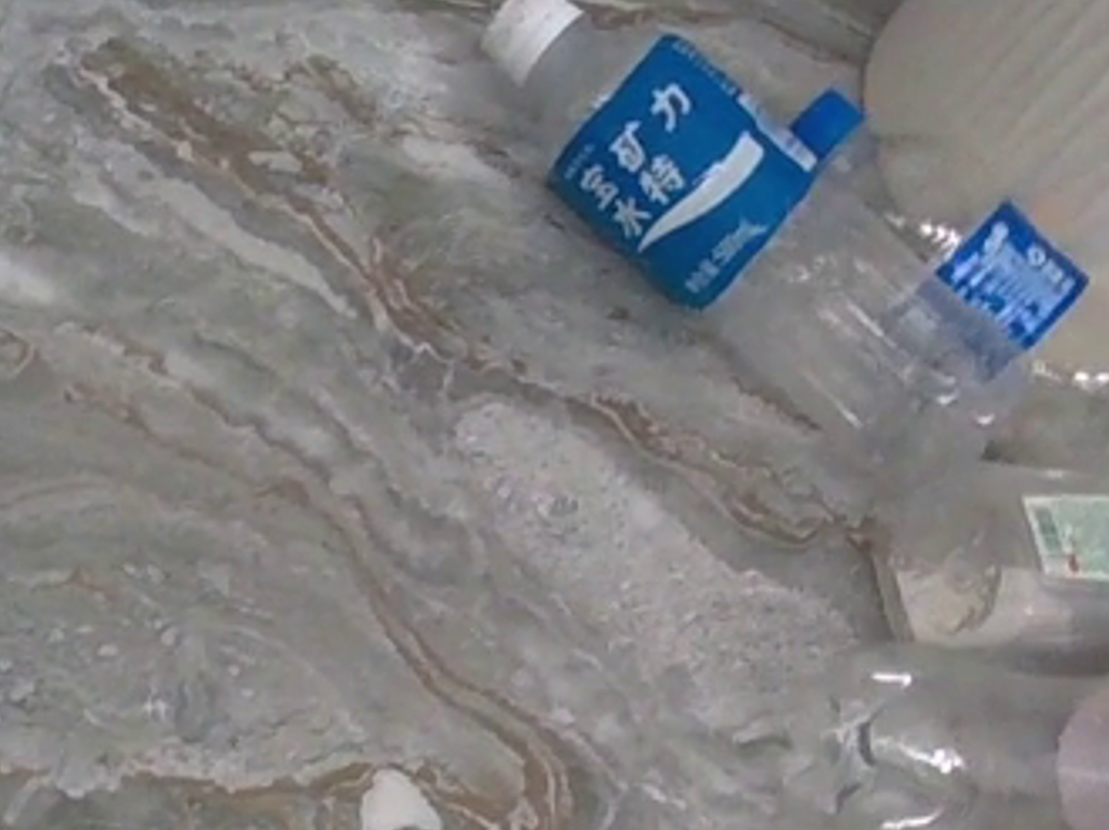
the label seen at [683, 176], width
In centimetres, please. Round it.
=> 7 cm
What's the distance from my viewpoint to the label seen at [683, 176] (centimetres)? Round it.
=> 41 cm
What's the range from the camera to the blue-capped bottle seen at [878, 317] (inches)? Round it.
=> 18 in
